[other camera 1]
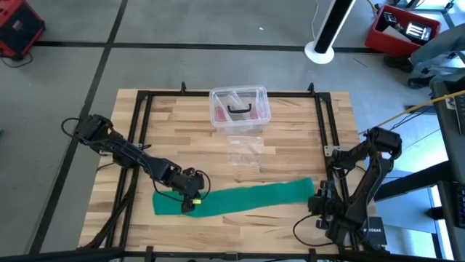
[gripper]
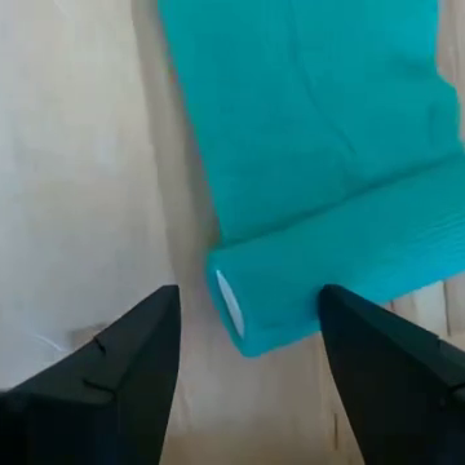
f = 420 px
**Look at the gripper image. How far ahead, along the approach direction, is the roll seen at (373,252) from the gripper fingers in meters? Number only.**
0.007

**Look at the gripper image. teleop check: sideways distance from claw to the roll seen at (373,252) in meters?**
0.031 right

